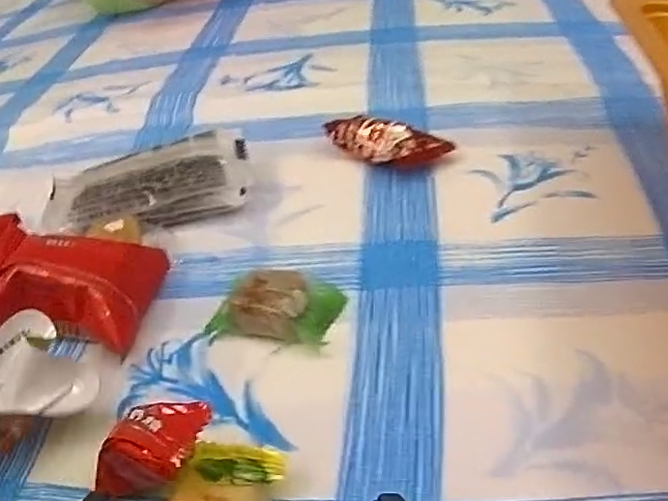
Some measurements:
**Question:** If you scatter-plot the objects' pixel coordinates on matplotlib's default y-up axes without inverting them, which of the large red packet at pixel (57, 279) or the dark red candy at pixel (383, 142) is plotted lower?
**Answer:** the dark red candy

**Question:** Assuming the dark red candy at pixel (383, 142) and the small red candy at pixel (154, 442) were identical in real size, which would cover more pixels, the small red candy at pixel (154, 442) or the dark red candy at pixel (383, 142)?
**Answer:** the small red candy

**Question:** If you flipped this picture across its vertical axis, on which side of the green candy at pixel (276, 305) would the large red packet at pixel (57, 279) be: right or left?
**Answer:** right

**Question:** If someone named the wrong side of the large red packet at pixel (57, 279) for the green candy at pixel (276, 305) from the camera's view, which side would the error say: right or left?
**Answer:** left

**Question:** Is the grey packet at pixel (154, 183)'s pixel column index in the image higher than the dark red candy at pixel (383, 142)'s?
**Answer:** no

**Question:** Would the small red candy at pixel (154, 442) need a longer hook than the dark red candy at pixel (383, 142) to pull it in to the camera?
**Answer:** no

